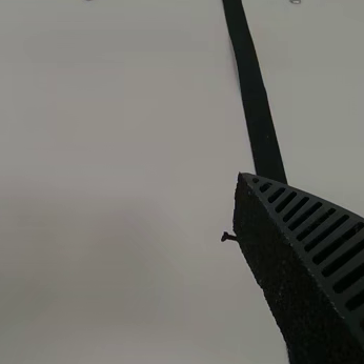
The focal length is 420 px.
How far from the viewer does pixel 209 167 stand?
1.178 feet

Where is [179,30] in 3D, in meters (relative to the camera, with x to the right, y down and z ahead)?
(-0.004, -0.174, 0.483)

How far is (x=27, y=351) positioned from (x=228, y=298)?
13.8 cm

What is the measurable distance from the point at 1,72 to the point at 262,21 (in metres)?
0.306

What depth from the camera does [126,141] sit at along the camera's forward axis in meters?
0.370

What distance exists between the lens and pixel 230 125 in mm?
393

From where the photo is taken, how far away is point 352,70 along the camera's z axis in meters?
0.462

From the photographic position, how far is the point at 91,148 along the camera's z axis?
14.21 inches

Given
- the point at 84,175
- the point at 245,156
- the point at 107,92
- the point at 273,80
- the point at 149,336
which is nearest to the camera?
the point at 149,336

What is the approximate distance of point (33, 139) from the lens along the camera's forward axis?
362 mm

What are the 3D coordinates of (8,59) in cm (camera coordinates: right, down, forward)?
(-18.7, -13.3, 42.9)

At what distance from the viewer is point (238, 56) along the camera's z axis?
1.504 feet

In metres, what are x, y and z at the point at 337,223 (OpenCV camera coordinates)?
(0.033, 0.009, 0.095)

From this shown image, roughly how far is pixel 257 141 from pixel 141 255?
0.504 ft

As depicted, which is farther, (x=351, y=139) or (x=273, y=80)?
(x=273, y=80)

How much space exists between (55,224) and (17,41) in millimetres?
254

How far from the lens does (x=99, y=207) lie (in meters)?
0.323

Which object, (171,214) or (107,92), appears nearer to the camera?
(171,214)

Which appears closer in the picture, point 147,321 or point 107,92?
point 147,321

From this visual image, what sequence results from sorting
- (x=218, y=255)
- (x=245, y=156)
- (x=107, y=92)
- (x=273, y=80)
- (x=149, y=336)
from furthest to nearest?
1. (x=273, y=80)
2. (x=107, y=92)
3. (x=245, y=156)
4. (x=218, y=255)
5. (x=149, y=336)

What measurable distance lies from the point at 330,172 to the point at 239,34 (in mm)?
209

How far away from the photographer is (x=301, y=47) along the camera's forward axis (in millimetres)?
480

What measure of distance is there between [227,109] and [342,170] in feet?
0.378
